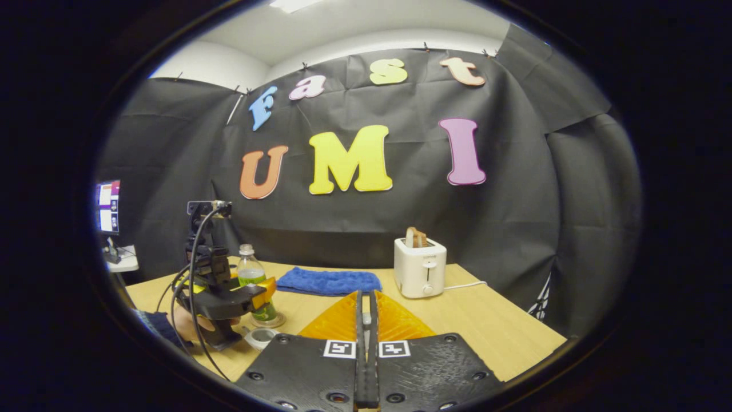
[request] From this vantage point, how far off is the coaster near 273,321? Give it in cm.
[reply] ~29.6 cm
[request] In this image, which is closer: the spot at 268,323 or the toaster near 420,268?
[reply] the spot at 268,323
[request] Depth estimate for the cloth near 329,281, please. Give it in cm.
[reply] ~54.6 cm
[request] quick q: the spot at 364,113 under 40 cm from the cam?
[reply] no
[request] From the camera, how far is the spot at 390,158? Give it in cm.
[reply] ~67.4 cm
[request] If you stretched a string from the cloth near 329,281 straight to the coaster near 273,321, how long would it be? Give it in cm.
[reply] ~26.4 cm
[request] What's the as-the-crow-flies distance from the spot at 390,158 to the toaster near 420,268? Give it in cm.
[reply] ~46.3 cm
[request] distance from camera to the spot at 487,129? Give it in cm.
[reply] ~54.5 cm
